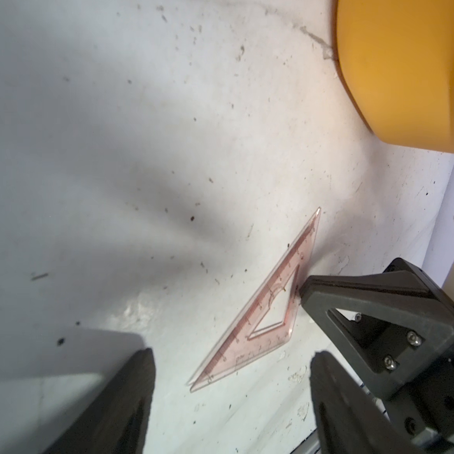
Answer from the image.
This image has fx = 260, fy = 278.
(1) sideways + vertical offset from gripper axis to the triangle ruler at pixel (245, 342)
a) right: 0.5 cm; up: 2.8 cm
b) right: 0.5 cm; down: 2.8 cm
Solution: b
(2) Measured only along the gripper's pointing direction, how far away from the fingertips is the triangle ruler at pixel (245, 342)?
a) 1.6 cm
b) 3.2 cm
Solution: b
